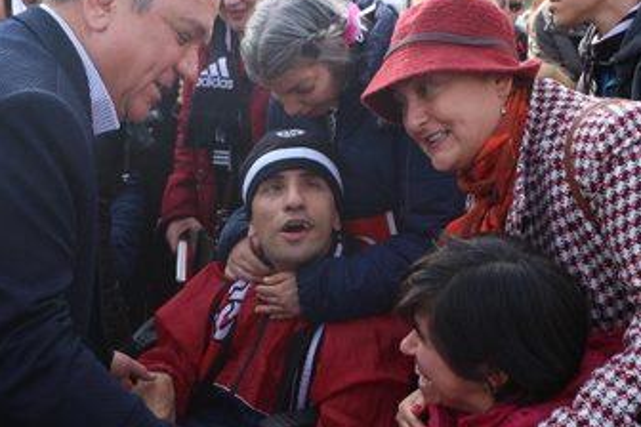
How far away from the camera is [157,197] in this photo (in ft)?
13.6

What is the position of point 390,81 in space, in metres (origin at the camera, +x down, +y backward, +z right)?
(-0.27, -2.14, 0.14)

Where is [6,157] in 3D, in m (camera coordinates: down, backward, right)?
(-0.09, -1.59, -0.48)

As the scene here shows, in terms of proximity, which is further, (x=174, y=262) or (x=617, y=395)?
(x=174, y=262)

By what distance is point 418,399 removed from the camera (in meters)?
2.31

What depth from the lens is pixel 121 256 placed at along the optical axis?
152 inches

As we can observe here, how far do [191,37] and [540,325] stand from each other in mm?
824

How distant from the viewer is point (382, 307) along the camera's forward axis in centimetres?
280

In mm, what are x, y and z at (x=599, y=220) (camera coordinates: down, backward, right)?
(13, -1929, 506)

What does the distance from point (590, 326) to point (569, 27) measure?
1363 mm

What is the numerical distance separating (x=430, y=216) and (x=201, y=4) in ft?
3.76

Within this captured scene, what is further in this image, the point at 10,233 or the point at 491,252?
the point at 491,252

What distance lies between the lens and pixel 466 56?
2090mm

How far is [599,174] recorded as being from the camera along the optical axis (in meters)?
1.91

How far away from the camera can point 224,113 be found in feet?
12.6

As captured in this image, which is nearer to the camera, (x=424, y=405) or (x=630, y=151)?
(x=630, y=151)

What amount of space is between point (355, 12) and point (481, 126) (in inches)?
41.7

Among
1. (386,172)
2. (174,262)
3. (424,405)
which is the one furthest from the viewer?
(174,262)

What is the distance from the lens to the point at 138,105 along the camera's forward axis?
207 cm

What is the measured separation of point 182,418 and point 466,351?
1.34m

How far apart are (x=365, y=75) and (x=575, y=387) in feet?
4.33

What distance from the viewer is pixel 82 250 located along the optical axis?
1782 mm

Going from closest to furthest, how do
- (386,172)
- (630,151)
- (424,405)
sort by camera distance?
1. (630,151)
2. (424,405)
3. (386,172)
